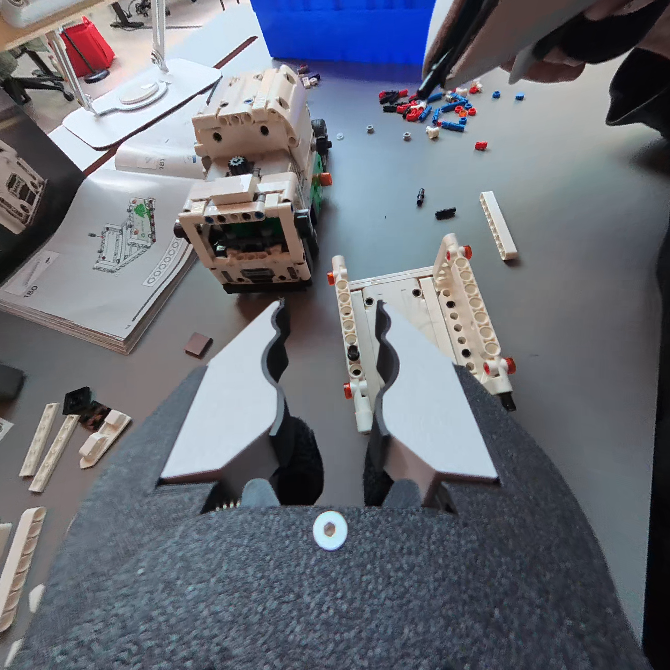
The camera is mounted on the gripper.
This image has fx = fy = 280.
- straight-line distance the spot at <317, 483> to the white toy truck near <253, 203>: 6.5 inches
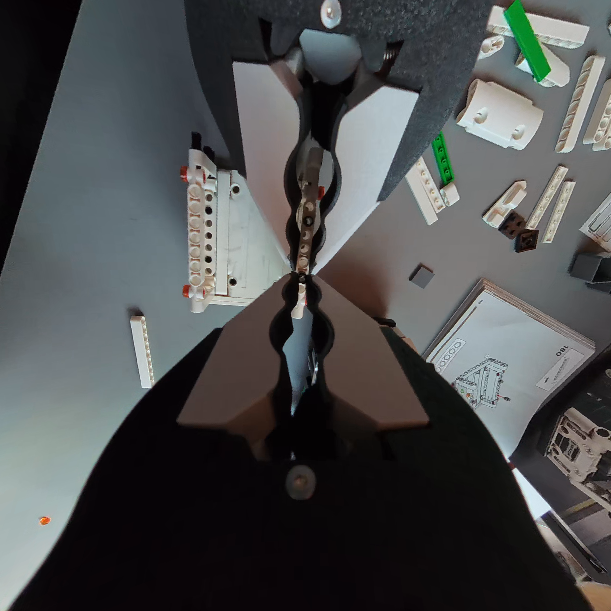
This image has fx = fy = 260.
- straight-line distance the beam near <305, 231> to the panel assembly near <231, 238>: 2.7 inches
